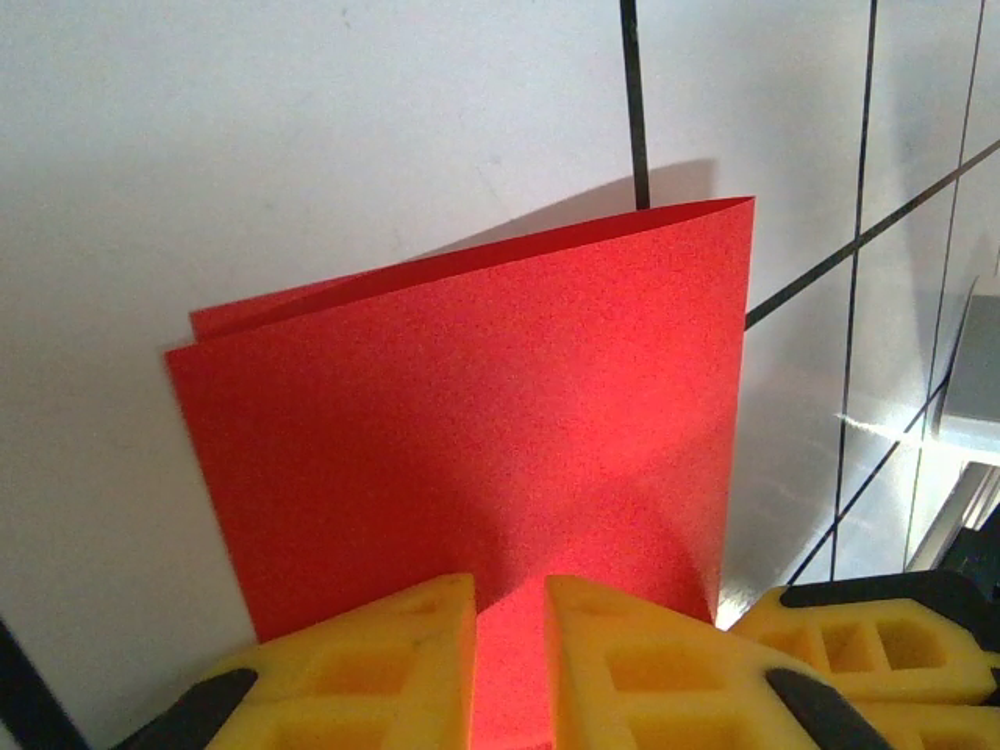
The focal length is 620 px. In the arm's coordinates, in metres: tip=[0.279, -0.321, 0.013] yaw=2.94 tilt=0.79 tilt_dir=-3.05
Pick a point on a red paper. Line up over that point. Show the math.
Red paper: at (508, 413)
Going straight down, the gripper lands at: (492, 595)
Error right in the image ≈ 0.001 m
Error up in the image ≈ 0.030 m
Image right, in the arm's axes = (cos(yaw), sin(yaw)) = (cos(2.94), sin(2.94)) = (-0.980, 0.200)
Image up, in the arm's axes = (-sin(yaw), cos(yaw)) = (-0.200, -0.980)
Move = error right * image right + error up * image up = 0.001 * (-0.980, 0.200) + 0.030 * (-0.200, -0.980) = (-0.007, -0.029) m
Goal = tip + move = (0.279, -0.321) + (-0.007, -0.029) = (0.272, -0.350) m
Length of the move = sqrt((-0.007)^2 + (-0.029)^2) = 0.030 m
Lined up before the move (within 0.02 m)? 0.030 >= 0.02, so no
